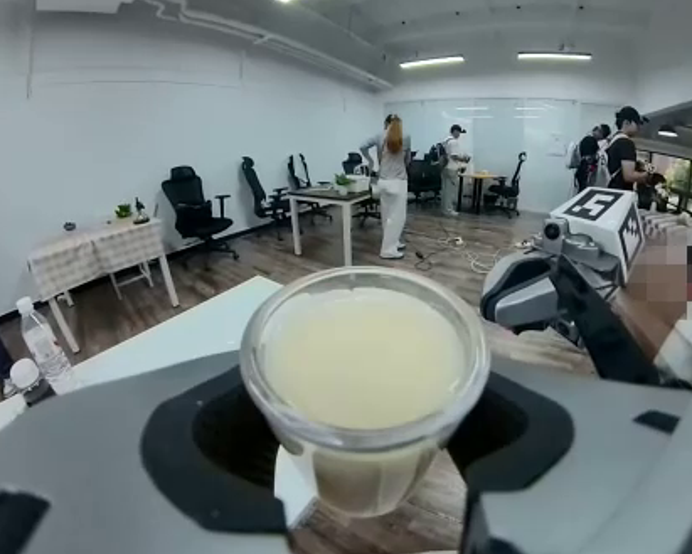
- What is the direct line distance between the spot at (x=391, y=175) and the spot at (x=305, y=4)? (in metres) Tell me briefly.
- About 3.52 metres.
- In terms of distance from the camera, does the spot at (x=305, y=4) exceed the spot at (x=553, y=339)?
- yes
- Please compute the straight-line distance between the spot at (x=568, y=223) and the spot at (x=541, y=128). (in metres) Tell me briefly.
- Estimated: 5.74 metres.
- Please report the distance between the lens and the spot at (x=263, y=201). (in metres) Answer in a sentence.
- The spot at (x=263, y=201) sits about 3.53 metres away.
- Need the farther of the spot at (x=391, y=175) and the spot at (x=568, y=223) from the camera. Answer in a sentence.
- The spot at (x=391, y=175) is further away.
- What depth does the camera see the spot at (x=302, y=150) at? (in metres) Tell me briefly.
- Looks like 4.04 metres.
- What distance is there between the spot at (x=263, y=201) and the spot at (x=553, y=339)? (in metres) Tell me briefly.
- ~3.70 metres
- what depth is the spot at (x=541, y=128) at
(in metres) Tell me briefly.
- About 3.64 metres from the camera.
